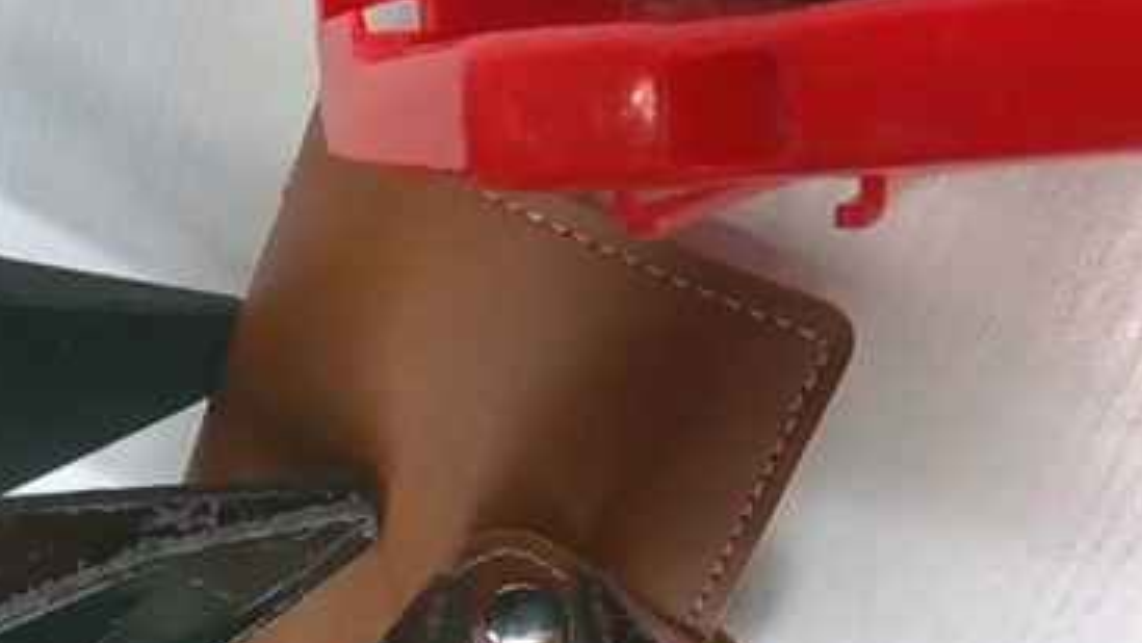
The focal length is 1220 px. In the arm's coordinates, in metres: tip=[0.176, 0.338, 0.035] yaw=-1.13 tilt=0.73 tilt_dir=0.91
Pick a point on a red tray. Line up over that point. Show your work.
Red tray: pixel (663, 104)
Where the gripper would land: (539, 583)
Error right in the image ≈ 0.033 m
Error up in the image ≈ 0.056 m
Image right, in the arm's axes = (cos(yaw), sin(yaw)) = (cos(-1.13), sin(-1.13)) = (0.427, -0.904)
Image up, in the arm's axes = (-sin(yaw), cos(yaw)) = (0.904, 0.427)
Move = error right × image right + error up × image up = 0.033 × (0.427, -0.904) + 0.056 × (0.904, 0.427) = (0.065, -0.006) m
Goal = tip + move = (0.176, 0.338) + (0.065, -0.006) = (0.241, 0.332) m
Distance to move = √(0.065² + (-0.006)²) = 0.065 m
Lined up to begin with (within 0.02 m)? 0.065 ≥ 0.02, so no
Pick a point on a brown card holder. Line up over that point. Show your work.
Brown card holder: pixel (560, 391)
Where the gripper would land: (539, 583)
Error right in the image ≈ 0.002 m
Error up in the image ≈ 0.025 m
Image right, in the arm's axes = (cos(yaw), sin(yaw)) = (cos(-1.13), sin(-1.13)) = (0.427, -0.904)
Image up, in the arm's axes = (-sin(yaw), cos(yaw)) = (0.904, 0.427)
Move = error right × image right + error up × image up = 0.002 × (0.427, -0.904) + 0.025 × (0.904, 0.427) = (0.023, 0.009) m
Goal = tip + move = (0.176, 0.338) + (0.023, 0.009) = (0.199, 0.347) m
Distance to move = √(0.023² + 0.009²) = 0.025 m
Lined up to begin with (within 0.02 m)? 0.025 ≥ 0.02, so no
